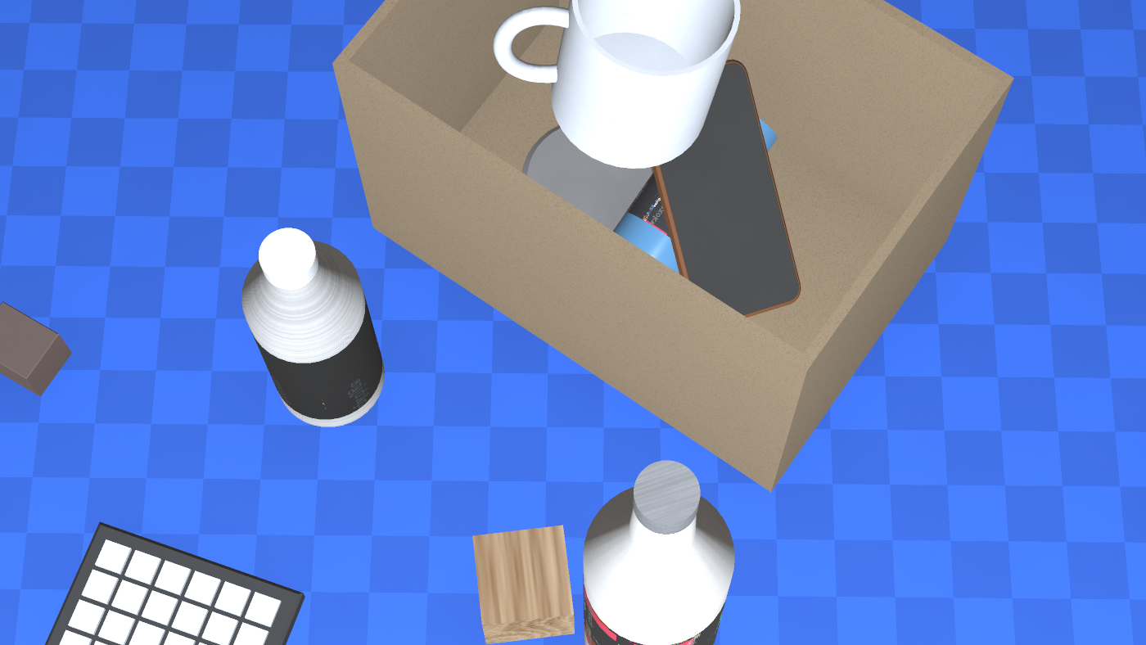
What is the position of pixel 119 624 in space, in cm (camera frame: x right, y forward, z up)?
(-26.2, 119.1, -17.5)

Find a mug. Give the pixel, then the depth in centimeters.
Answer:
(619, 92), 106.7 centimeters

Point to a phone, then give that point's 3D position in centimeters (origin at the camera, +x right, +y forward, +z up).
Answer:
(729, 206), at (9.0, 117.7, 6.6)

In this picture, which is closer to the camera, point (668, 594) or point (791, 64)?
point (668, 594)

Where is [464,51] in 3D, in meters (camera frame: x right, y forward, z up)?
(-0.065, 1.238, 0.163)

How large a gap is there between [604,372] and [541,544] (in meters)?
0.127

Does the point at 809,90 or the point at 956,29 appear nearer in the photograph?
the point at 809,90

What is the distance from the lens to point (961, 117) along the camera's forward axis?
1.140 m

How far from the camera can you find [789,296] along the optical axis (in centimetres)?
119.0

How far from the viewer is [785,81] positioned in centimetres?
123.5

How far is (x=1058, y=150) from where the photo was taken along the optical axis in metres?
1.312

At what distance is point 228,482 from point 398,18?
0.309 m

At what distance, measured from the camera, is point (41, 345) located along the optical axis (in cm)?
123.4

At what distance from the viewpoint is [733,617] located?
3.960ft

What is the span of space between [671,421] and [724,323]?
0.203 metres

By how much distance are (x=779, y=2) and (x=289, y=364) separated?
343 millimetres

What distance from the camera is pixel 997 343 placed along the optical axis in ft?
4.154

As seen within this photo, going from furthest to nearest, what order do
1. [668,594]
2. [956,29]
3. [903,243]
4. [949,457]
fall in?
[956,29], [949,457], [903,243], [668,594]

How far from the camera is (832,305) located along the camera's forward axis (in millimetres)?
1273
